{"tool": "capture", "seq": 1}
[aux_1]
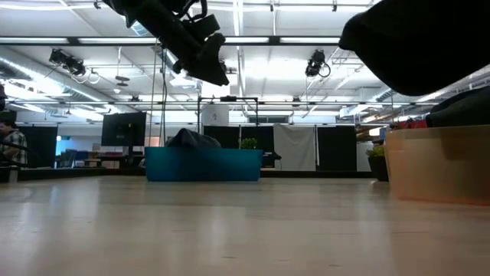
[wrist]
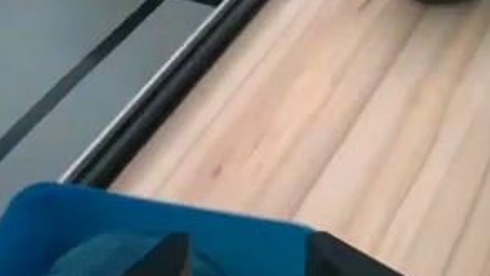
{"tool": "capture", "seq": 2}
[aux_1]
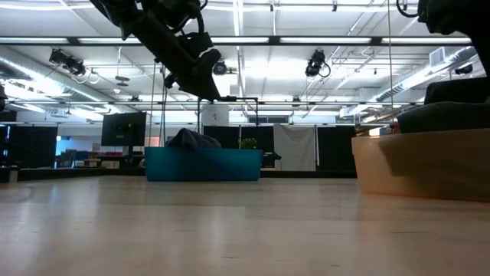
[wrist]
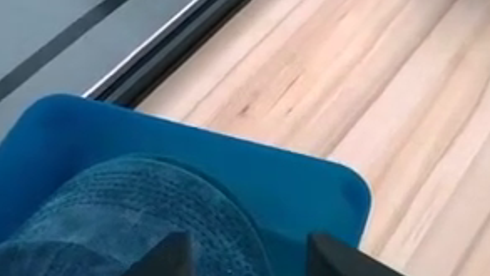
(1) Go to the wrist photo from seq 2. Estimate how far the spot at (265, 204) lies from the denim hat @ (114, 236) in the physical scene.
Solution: The distance is about 9.0 centimetres.
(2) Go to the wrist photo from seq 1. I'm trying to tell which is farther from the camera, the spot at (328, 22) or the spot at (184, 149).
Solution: My answer is the spot at (328, 22).
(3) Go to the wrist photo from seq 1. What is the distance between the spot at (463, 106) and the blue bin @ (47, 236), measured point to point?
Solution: Approximately 29.6 centimetres.
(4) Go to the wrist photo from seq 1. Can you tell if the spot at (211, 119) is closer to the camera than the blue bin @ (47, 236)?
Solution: no
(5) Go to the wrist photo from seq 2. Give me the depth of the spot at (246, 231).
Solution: The camera is 27.0 centimetres from the spot at (246, 231).
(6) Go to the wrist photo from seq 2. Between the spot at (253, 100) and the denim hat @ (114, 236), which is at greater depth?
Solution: I think the spot at (253, 100).
